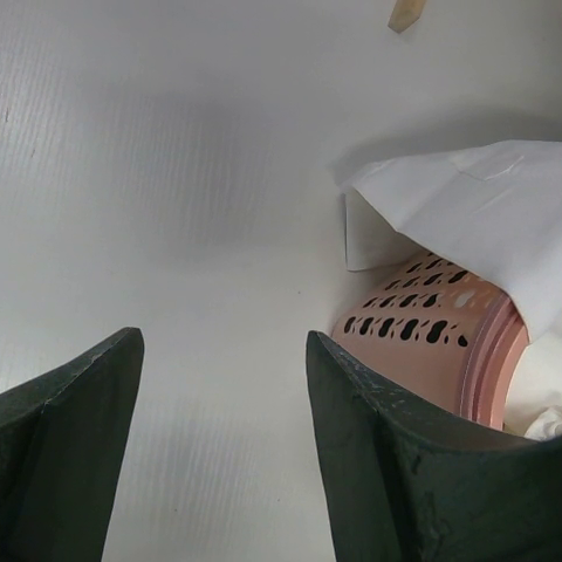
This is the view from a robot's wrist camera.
**Question:** Would the gripper have to move left or right to meet the salmon-pink container at (438, 330)?
**Answer:** Right

**Question:** Project the fingertip-to-salmon-pink container at (438, 330) vector onto the approach axis: how long is it? (in cm) No need to be exact.
**Answer:** 4 centimetres

